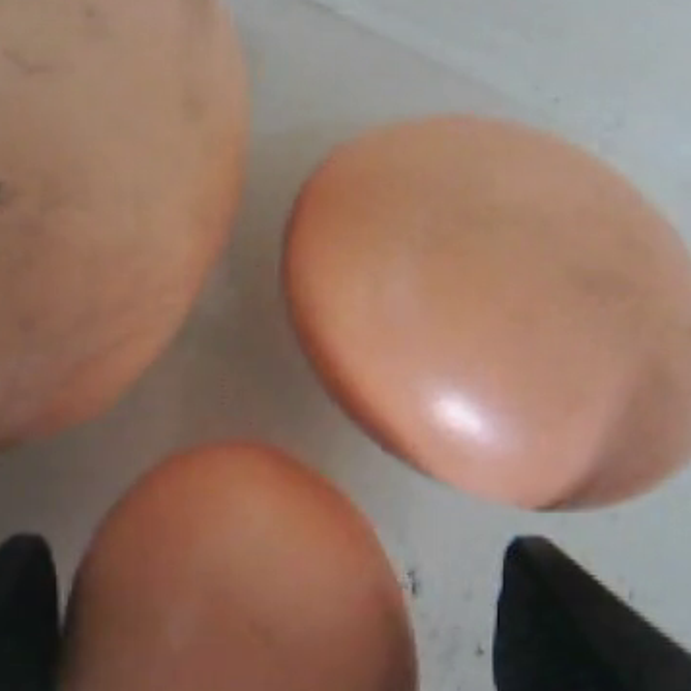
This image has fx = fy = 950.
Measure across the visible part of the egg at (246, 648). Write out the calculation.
True size ≈ 3.8 cm
Endpoints: (66, 648), (413, 648)
Size in the image = 413 − 66 = 347 px
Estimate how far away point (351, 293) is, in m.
0.101
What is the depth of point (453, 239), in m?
0.100
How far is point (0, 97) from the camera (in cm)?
8.6
